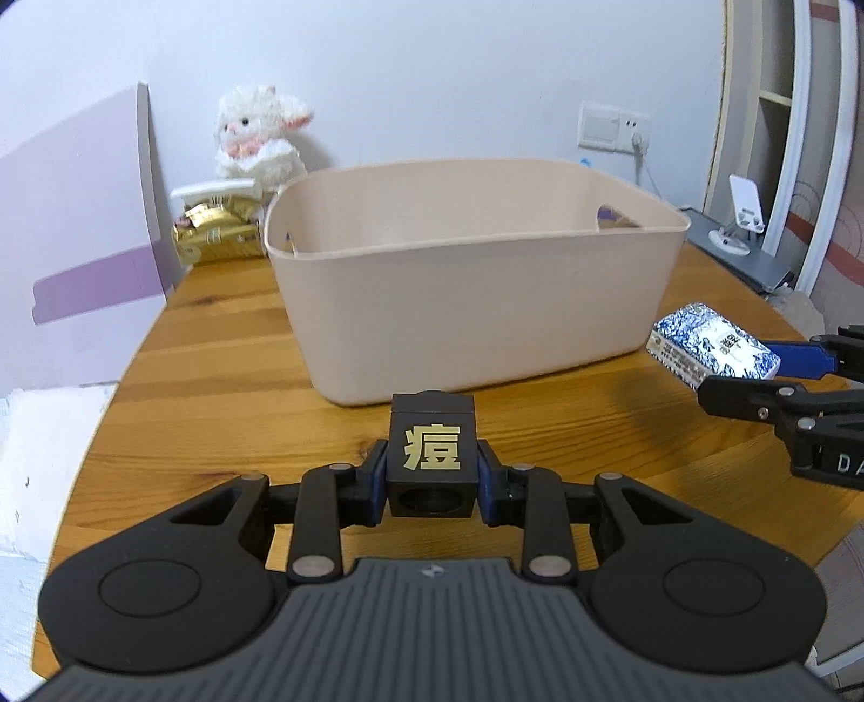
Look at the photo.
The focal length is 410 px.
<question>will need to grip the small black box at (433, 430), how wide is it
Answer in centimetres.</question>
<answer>3.0 cm.</answer>
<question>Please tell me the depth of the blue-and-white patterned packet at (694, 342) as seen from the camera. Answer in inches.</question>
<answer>6.6 in.</answer>
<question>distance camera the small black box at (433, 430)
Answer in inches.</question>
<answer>5.5 in.</answer>
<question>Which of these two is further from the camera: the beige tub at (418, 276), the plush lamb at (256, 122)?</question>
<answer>The plush lamb.</answer>
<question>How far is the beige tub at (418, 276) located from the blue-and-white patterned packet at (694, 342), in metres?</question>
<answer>0.143 m.</answer>
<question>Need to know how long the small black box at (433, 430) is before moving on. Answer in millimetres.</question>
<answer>46 mm.</answer>
